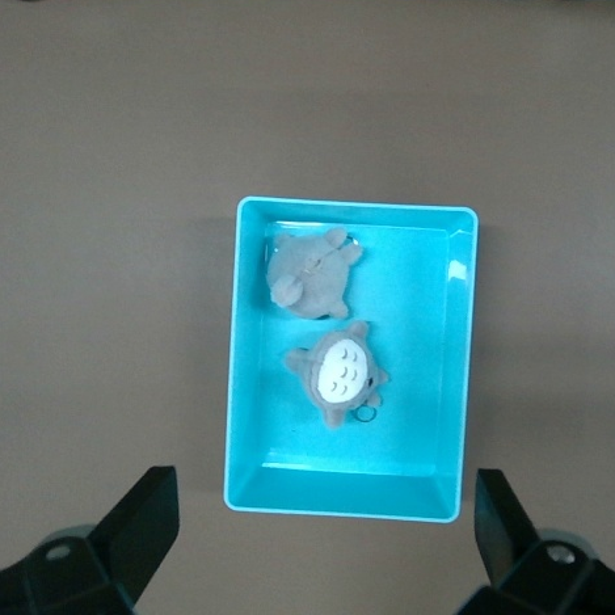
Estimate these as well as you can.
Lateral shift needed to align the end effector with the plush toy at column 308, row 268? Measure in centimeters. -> 4.3 cm to the left
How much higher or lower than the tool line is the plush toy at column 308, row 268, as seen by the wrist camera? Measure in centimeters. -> 6.9 cm up
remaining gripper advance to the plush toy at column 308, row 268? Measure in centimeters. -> 38.7 cm
